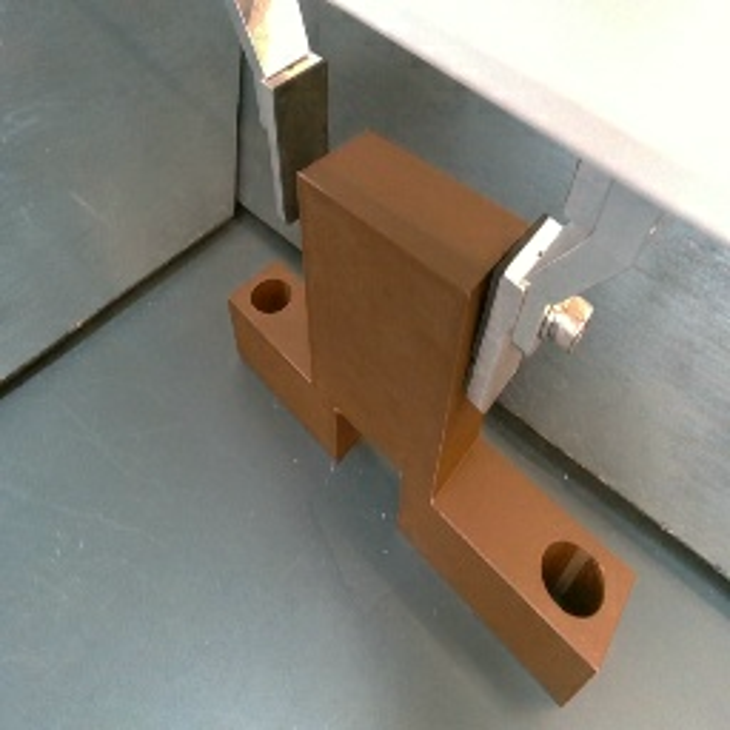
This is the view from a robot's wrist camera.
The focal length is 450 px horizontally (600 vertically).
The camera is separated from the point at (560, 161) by 19.7 cm.
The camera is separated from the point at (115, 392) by 21.9 cm.
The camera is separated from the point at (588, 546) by 14.5 cm.
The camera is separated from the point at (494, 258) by 11.0 cm.
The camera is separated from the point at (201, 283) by 26.1 cm.
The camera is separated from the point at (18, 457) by 19.9 cm.
